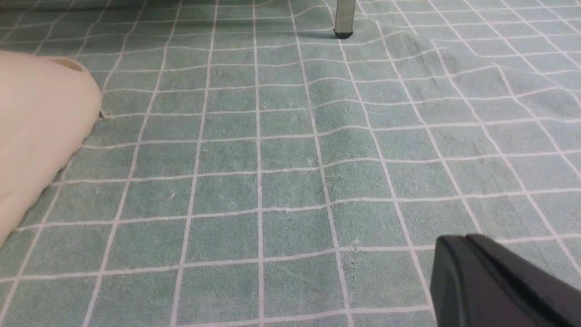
Of the two, the point at 407,271 and the rack leg near 344,18, the one nearest the camera is the point at 407,271.
From the lens, the point at 446,156 is about 33.1 centimetres away.
Measured from the camera, the point at 432,117 is 36.8 centimetres away.
The segment joining the point at 130,137 and the rack leg near 344,18 has a length of 27.1 centimetres.
The straight-line distance between the point at 357,263 and the point at 446,156 is 13.0 centimetres.
The depth of the point at 251,114 is 37.3 centimetres.
Between the point at 357,263 and the point at 130,137, the one that lies farther from the camera is the point at 130,137.
